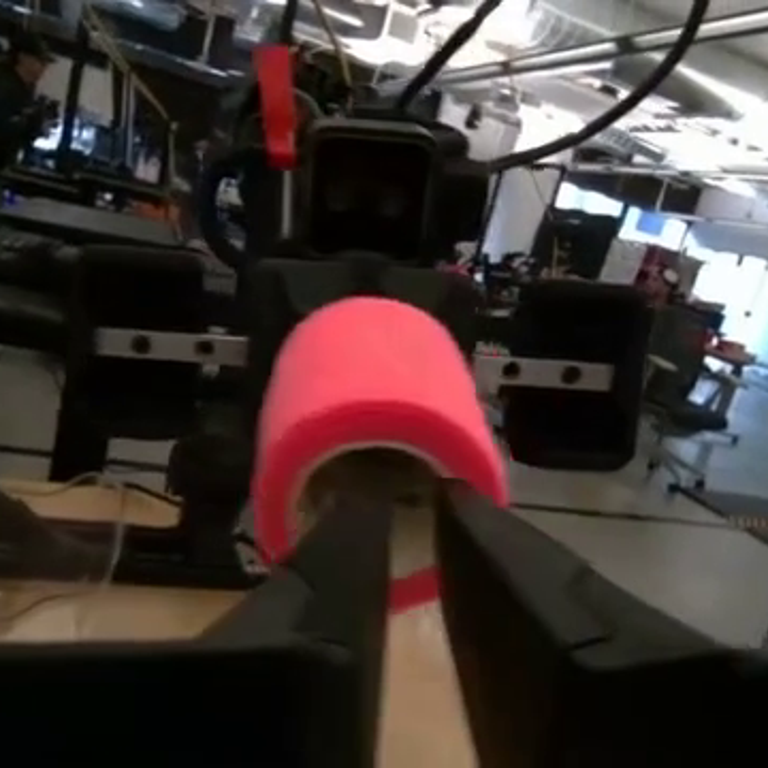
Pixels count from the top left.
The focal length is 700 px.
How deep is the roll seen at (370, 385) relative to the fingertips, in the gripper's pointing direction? Around 0.015 meters
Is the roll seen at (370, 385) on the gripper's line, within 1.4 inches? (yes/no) Yes
